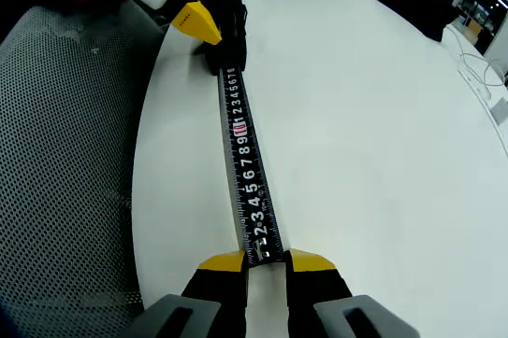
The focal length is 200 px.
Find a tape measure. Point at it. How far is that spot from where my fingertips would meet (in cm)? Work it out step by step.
Where the fingertips would meet: at (266, 249), depth ~ 12.5 cm
Tape measure: at (256, 225), depth ~ 12.2 cm
Ahead = object depth - fingertip depth = 12.2 - 12.5 = -0.3 cm
Right of the fingertips ~ -0.7 cm
Down from the fingertips ~ -1.9 cm
Total distance = sqrt(ahead**2 + right**2 + down**2) = sqrt((-0.3)**2 + (-0.7)**2 + (-1.9)**2) = 2.0 cm
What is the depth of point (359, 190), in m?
0.143
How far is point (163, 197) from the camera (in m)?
0.145
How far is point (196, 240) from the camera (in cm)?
13.1
